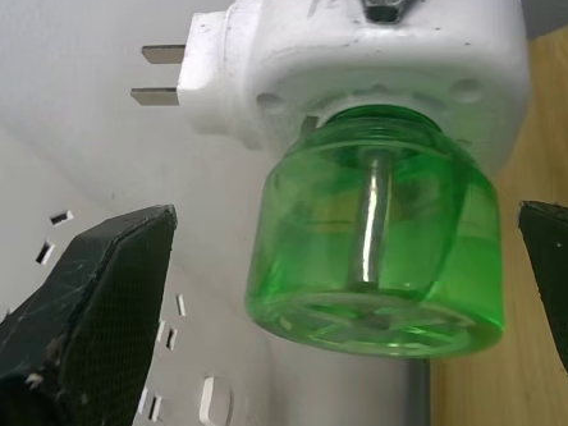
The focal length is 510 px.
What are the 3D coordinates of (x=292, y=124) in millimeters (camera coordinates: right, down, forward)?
(2, -17, 97)

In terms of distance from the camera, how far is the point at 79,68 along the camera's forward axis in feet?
0.775

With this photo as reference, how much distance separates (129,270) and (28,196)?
98 millimetres

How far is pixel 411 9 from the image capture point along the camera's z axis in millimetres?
74

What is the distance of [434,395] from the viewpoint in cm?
31.1

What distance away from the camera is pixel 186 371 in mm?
209

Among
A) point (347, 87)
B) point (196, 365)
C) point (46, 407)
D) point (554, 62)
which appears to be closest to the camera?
point (46, 407)

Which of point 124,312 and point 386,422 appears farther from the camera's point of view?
point 386,422

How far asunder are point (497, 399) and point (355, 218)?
25.6 cm

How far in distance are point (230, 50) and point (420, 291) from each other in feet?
0.185

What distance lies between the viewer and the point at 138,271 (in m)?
0.083

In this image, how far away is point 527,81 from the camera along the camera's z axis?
0.083 m

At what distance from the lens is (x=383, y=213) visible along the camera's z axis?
0.263 feet

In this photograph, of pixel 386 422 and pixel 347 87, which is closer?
pixel 347 87

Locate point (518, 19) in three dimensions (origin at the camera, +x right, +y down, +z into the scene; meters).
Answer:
(0.040, -0.033, 0.082)

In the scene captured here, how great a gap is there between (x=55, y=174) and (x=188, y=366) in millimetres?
94

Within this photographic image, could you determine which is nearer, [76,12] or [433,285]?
[433,285]

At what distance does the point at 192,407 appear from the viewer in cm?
20.4

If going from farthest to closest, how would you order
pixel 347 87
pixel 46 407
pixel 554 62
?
pixel 554 62 > pixel 347 87 > pixel 46 407

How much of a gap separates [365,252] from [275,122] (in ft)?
0.110

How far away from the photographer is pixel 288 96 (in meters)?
0.089

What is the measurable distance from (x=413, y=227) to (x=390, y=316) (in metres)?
0.016

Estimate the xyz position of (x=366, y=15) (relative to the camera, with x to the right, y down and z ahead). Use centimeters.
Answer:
(1.2, -3.0, 7.4)
